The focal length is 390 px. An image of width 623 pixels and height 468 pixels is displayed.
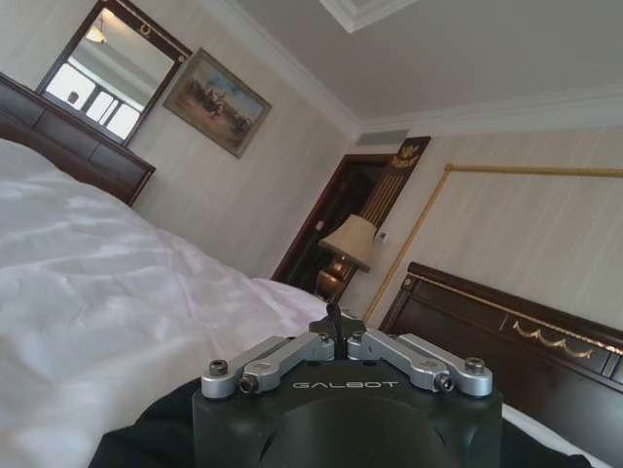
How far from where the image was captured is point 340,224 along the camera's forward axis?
4015mm

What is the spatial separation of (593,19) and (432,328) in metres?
1.756

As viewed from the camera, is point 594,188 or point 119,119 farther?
point 119,119

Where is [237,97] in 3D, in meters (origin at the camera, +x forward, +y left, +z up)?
(3.515, 0.698, 1.297)

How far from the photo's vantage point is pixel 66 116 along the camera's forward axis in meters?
2.548

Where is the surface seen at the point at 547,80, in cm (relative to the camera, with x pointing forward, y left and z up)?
(233.9, -143.9, 97.6)

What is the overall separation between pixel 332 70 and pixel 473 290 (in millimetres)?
2395

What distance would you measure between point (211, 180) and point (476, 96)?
7.625ft

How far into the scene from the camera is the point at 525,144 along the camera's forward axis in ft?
7.993

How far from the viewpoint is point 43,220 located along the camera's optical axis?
52.5cm

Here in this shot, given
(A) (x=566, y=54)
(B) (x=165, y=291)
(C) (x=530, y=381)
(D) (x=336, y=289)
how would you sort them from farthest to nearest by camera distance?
(D) (x=336, y=289) → (A) (x=566, y=54) → (C) (x=530, y=381) → (B) (x=165, y=291)

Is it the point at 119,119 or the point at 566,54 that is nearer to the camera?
the point at 566,54

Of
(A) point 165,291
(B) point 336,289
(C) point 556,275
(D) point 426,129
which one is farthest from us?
(D) point 426,129

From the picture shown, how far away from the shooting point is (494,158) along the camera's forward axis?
2571mm

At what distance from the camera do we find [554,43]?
2.081 metres

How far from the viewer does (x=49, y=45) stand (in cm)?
279.4

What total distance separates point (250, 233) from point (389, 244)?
59.53 inches

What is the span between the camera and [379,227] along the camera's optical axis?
3106 mm

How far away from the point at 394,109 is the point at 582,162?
183.5cm

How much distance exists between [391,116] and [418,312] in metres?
2.137

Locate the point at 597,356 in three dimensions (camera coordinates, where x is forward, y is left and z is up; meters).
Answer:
(1.576, -1.174, -0.482)

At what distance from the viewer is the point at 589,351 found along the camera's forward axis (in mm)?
1605

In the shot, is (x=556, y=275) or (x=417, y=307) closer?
(x=556, y=275)
